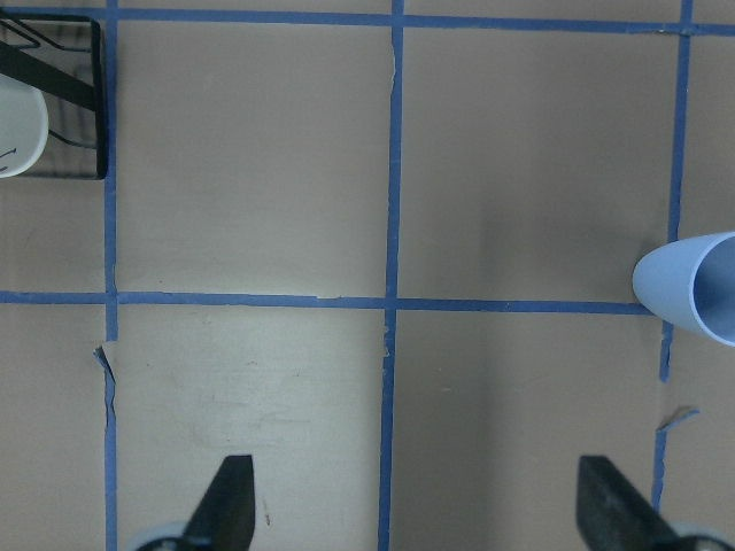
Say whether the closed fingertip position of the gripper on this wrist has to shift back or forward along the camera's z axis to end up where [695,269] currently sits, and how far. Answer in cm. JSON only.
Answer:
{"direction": "forward", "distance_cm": 19.3}

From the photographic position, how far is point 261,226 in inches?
17.92

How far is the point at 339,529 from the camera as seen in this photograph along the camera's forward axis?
0.471m

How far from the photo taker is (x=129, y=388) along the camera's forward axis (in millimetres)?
462

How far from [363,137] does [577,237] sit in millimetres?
202

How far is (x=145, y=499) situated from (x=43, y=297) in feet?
0.647

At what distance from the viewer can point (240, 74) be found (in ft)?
1.468

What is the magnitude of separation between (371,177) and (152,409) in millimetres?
277

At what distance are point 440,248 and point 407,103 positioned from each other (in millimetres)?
125

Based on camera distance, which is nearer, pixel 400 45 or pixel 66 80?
pixel 66 80

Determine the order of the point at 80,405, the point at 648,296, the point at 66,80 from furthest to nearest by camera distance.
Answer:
the point at 80,405
the point at 648,296
the point at 66,80

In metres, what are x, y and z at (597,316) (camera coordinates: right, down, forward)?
(0.197, 0.033, 0.461)

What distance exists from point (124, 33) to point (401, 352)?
35.6 cm

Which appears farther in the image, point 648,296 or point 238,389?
point 238,389

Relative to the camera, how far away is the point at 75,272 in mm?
456

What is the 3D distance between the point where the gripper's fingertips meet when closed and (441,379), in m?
0.309

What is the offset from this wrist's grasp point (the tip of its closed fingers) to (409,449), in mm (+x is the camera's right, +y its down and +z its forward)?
(22, 93, 307)

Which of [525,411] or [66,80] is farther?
[525,411]

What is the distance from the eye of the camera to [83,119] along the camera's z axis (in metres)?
0.443

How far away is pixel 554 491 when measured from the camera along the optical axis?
1.540 feet

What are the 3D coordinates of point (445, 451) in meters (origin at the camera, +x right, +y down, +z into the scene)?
(0.065, 0.153, 0.467)

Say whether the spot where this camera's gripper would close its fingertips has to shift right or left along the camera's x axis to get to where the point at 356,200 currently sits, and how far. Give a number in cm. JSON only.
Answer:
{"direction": "left", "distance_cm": 2.4}

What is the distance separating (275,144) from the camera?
0.451 m

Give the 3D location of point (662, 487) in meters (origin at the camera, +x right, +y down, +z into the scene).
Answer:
(0.258, 0.185, 0.469)

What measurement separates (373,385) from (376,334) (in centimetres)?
4.4

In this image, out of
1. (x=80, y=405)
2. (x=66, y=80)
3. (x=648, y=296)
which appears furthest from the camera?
(x=80, y=405)

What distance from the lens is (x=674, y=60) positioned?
0.449 metres
